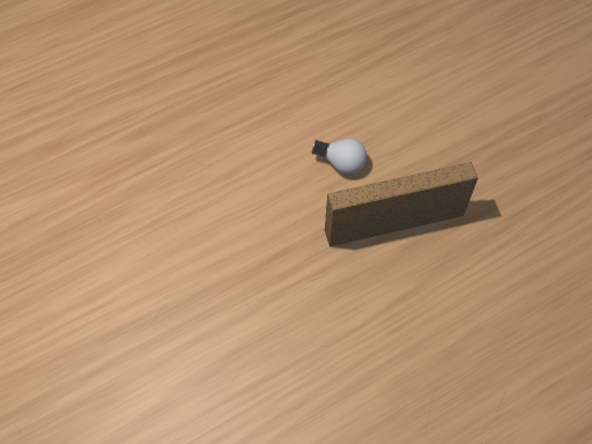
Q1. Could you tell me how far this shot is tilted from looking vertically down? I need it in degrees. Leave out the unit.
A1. 29

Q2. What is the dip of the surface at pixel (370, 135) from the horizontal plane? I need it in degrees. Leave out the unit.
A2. 0

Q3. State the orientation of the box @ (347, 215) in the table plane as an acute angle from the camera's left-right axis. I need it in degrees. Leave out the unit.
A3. 15

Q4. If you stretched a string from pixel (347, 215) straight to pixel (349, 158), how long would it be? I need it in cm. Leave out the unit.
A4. 6.2

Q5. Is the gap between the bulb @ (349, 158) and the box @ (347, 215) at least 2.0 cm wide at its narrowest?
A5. Yes.

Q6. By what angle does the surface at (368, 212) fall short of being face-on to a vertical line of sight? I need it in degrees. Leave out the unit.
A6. 90

